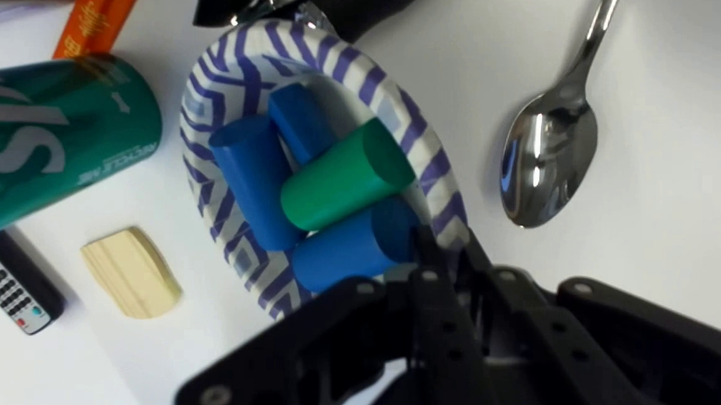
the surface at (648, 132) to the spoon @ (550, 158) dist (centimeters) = 5
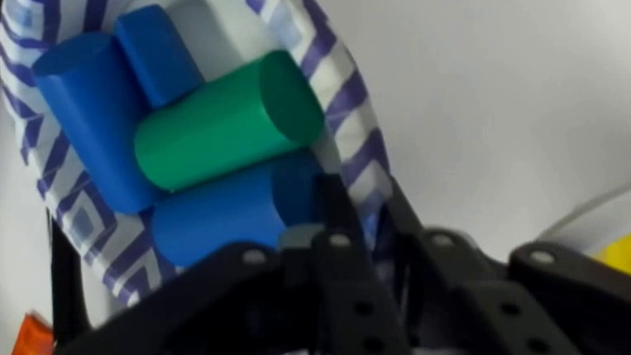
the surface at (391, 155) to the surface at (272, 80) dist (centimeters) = 6
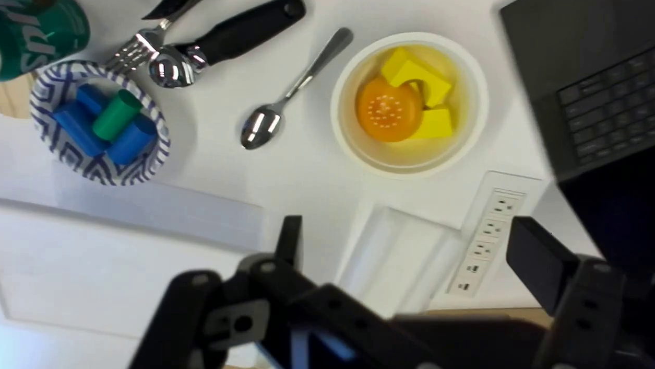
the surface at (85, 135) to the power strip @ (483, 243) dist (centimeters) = 53
